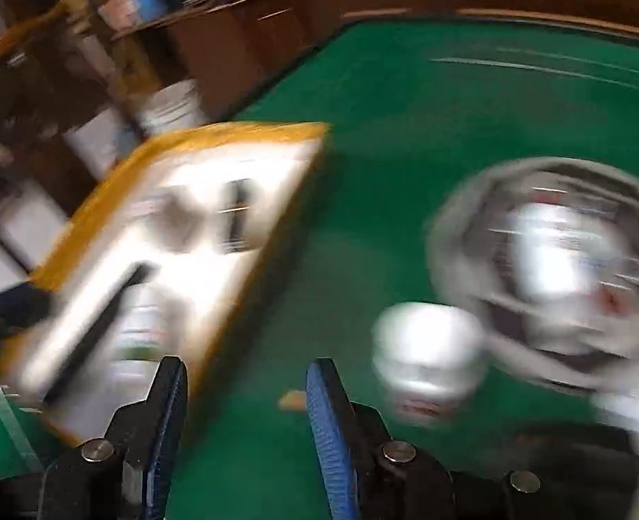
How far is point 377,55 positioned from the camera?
50.9 cm

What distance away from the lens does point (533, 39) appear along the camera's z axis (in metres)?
0.45

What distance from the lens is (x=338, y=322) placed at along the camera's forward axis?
25.0 centimetres

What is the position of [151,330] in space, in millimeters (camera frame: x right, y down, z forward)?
(-99, 42, 239)

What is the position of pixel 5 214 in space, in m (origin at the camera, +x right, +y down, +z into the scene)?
(-2.211, -0.344, 2.473)

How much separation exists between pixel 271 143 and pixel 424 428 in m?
0.27

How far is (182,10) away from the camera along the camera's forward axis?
1399 millimetres

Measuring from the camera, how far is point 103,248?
34.9 centimetres

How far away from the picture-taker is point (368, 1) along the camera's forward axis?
1185mm

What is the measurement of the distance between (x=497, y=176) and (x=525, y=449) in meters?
0.20

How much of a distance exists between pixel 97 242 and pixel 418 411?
304mm

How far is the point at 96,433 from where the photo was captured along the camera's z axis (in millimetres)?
226

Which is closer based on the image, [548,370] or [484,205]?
[548,370]

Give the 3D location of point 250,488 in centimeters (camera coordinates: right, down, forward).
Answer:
(-3.1, 11.4, 19.2)

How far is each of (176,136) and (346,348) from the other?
0.28m

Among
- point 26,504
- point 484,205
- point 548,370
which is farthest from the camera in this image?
point 484,205

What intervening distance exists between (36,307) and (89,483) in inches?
6.85

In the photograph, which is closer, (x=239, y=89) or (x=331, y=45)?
(x=331, y=45)

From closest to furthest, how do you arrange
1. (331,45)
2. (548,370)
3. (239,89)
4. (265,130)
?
(548,370), (265,130), (331,45), (239,89)

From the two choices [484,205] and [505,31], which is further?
[505,31]

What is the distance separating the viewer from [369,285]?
264mm

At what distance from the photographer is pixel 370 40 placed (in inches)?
21.90

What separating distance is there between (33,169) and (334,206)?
62.6cm
